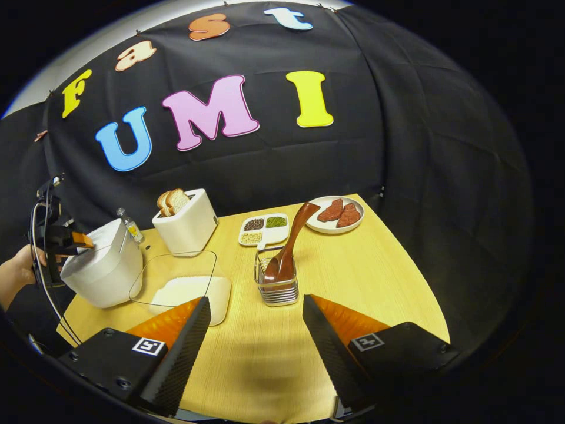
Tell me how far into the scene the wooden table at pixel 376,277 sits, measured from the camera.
357 millimetres

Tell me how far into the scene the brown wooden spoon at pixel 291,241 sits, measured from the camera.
355 millimetres

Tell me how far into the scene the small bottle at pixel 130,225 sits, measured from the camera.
588 millimetres

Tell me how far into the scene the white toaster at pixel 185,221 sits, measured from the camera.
482 millimetres

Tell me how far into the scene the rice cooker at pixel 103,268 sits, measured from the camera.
271 millimetres

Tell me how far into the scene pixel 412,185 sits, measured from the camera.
691 millimetres

